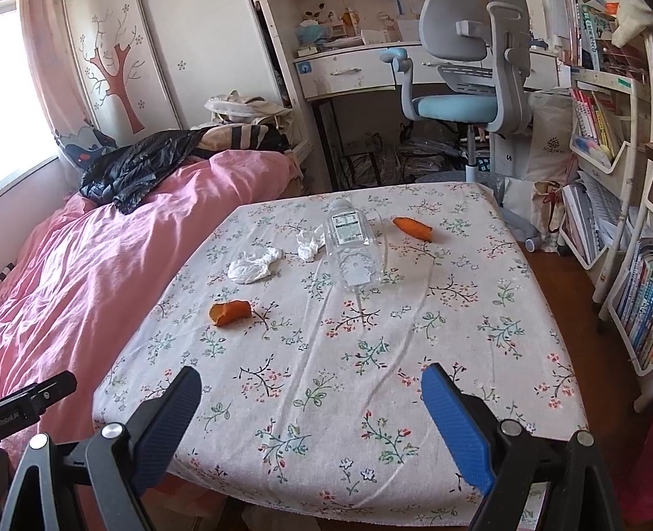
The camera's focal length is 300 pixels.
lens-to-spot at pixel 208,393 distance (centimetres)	24.6
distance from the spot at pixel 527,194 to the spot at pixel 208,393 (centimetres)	112.0
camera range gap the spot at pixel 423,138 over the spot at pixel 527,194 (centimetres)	65.9
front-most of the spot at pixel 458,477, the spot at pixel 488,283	spot at pixel 458,477
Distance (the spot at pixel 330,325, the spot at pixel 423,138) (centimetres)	157.2
